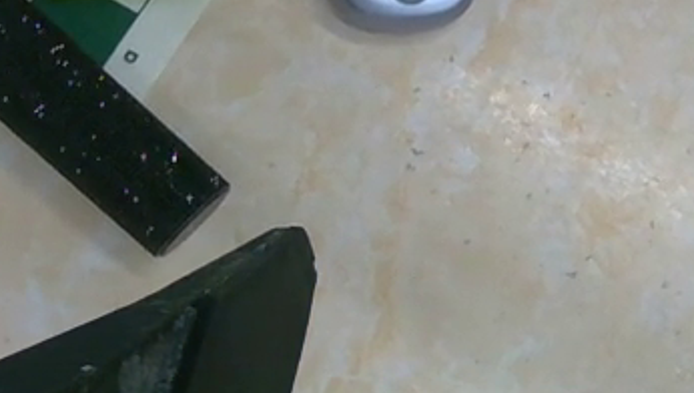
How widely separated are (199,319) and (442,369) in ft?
0.90

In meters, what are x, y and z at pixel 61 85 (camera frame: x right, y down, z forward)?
(-0.101, -0.042, 0.348)

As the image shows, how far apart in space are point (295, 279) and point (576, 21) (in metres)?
0.29

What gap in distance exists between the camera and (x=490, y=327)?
378 mm

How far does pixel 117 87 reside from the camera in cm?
35.5

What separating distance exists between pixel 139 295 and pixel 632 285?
209mm

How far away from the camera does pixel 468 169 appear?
387 mm

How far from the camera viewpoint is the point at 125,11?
38.6 centimetres

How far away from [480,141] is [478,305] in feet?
0.24

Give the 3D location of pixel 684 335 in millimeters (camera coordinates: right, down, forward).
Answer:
(155, 66, 383)

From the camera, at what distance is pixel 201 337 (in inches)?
4.41

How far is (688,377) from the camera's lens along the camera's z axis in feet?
1.25

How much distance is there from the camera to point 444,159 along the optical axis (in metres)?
0.39

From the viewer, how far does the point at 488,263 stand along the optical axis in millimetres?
382

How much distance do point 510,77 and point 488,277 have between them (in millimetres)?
93

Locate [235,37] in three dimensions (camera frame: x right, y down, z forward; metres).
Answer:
(-0.045, -0.069, 0.389)

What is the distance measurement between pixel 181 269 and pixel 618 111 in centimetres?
20.4

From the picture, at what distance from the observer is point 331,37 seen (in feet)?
1.28

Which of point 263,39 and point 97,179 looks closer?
point 97,179
